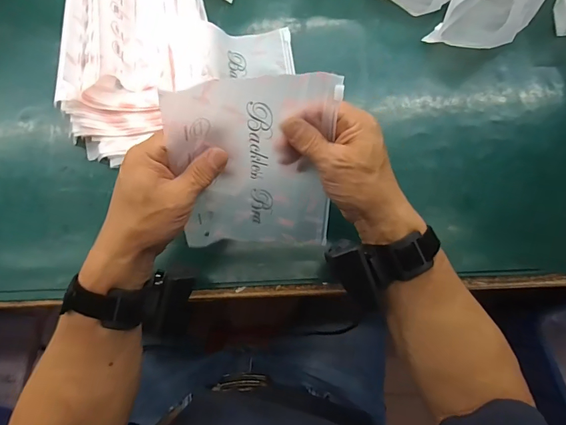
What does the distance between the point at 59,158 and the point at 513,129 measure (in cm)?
54.3

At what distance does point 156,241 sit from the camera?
1.041 ft

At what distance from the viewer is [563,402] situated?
85.5cm

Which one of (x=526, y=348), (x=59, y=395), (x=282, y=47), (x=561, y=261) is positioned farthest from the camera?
(x=526, y=348)

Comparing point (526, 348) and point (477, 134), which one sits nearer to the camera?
point (477, 134)

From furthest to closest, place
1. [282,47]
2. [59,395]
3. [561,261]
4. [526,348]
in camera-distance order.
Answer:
[526,348] → [282,47] → [561,261] → [59,395]

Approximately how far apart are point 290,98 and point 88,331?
0.26 metres

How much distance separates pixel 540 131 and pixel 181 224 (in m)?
0.44

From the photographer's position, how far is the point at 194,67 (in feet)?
1.43

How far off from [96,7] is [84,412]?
1.413ft

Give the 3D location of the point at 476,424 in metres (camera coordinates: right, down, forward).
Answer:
(0.160, 0.175, 0.313)

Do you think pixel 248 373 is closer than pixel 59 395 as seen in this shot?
No

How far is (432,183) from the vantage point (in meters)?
0.44

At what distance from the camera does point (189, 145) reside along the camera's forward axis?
0.32m

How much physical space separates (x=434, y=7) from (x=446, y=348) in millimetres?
402

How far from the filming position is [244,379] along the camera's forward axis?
493 millimetres

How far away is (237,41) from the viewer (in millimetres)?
482

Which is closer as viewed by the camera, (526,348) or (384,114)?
(384,114)

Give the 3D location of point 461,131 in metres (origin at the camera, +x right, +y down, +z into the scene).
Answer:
(0.212, -0.096, 0.450)

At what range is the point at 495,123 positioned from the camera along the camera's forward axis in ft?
1.49

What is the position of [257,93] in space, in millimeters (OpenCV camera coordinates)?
(-21, -99, 316)

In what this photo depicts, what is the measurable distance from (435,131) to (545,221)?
0.531 feet

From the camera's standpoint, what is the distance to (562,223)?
428mm
